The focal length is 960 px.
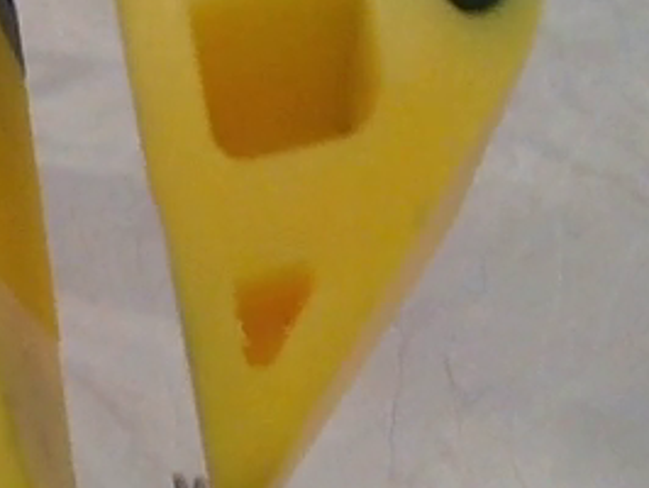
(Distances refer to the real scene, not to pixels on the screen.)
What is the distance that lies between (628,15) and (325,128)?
0.453 metres

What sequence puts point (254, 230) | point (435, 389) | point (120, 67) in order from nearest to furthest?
point (254, 230) → point (435, 389) → point (120, 67)

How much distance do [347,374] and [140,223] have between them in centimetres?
36.3

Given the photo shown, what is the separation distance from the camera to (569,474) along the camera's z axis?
33.8 centimetres

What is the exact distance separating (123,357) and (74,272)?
0.170 feet

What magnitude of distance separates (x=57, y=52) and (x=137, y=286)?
16.6cm

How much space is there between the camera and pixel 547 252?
0.400 m

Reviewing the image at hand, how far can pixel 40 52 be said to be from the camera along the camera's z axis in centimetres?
49.5

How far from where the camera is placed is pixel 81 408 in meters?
0.358

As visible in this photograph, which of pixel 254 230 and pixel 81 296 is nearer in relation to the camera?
pixel 254 230

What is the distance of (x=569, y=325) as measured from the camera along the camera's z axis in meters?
0.377

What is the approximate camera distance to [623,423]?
0.350m

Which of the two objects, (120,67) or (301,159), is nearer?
(301,159)

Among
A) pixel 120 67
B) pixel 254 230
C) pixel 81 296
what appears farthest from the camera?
pixel 120 67

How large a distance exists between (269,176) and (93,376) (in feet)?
1.067

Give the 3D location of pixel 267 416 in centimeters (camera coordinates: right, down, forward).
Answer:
(-0.4, 1.1, 6.0)

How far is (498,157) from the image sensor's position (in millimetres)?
435

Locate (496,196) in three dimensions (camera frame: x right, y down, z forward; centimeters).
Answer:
(7.0, -1.9, 42.0)

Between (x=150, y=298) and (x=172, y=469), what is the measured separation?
80mm

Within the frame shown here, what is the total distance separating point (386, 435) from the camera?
0.349 metres

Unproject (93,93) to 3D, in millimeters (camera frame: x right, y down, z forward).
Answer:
(-115, -75, 474)

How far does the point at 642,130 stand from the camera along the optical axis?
44.0cm
